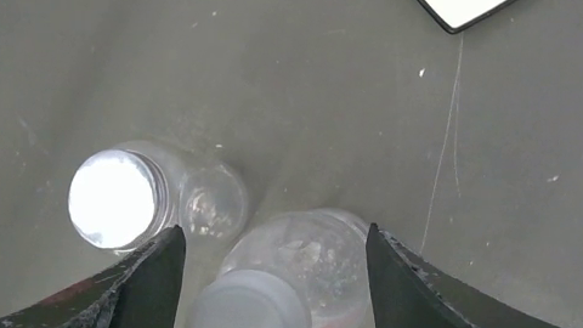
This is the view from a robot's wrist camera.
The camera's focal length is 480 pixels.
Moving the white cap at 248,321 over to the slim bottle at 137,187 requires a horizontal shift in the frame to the left.
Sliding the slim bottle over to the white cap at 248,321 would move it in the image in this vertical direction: down.
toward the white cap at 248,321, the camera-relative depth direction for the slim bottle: closer
